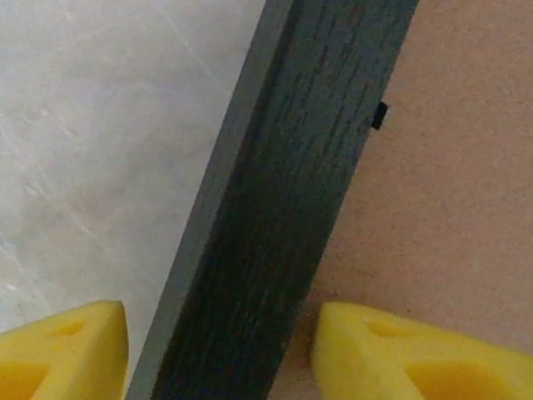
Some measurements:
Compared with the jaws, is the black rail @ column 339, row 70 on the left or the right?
Confirmed: right.
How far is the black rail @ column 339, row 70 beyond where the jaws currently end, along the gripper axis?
1.2 centimetres in the pointing direction.
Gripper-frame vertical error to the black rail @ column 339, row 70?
Moving 4.3 centimetres up aligns it.
